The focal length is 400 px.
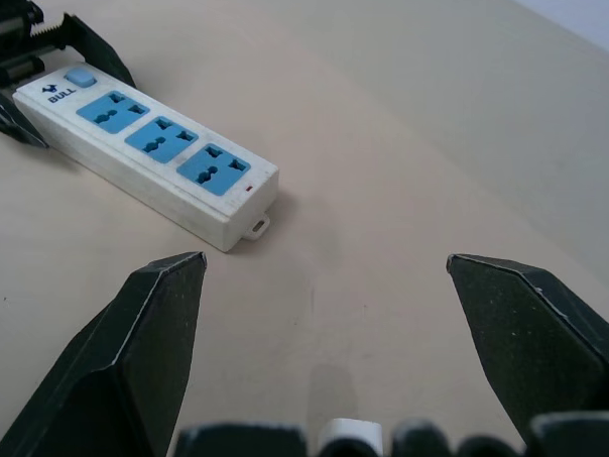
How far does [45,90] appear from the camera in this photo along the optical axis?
0.26 metres

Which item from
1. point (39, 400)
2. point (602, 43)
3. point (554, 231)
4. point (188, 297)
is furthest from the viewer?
point (602, 43)

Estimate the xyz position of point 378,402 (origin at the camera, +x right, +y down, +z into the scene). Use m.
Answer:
(0.039, 0.090, 0.208)

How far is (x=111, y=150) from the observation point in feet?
0.78

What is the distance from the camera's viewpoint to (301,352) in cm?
21.8

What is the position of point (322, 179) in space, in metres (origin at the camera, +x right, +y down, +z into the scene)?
(0.013, -0.037, 0.301)

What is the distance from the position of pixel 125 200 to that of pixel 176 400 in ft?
0.68

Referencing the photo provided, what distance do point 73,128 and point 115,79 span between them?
0.06m

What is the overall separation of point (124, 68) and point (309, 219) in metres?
0.18

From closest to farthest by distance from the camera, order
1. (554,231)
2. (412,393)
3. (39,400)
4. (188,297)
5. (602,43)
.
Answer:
(39,400) < (188,297) < (412,393) < (554,231) < (602,43)

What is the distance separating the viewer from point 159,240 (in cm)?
24.1

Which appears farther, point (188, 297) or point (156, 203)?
point (156, 203)

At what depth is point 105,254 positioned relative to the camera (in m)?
0.23

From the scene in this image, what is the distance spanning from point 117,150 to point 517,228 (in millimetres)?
292

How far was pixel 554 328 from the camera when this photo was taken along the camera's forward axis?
0.217 ft

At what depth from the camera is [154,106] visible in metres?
0.26

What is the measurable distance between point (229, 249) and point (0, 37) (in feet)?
0.69

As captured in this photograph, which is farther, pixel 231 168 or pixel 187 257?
pixel 231 168

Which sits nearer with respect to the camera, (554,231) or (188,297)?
(188,297)

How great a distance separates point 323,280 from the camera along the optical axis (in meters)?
0.25

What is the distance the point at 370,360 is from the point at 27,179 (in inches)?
9.48

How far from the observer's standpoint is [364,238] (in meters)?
0.27

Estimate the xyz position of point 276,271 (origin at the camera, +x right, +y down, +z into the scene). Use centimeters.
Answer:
(-1.7, 2.7, 24.5)
